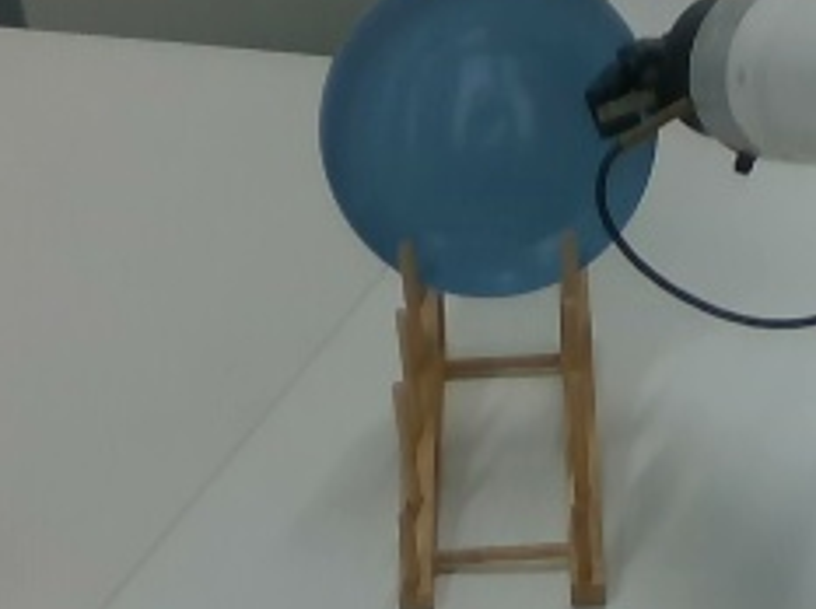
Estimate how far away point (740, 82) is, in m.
1.003
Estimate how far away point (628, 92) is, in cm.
113.7
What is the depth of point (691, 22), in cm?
108.0
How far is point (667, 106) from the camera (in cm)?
111.5
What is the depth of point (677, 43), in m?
1.086
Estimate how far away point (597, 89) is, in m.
1.139
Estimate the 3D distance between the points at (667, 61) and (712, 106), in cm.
6.8
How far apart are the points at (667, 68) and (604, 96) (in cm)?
5.2
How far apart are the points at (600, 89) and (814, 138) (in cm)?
21.1
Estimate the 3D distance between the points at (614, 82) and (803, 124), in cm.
21.4
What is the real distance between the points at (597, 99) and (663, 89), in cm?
4.6
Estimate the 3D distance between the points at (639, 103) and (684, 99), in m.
0.053
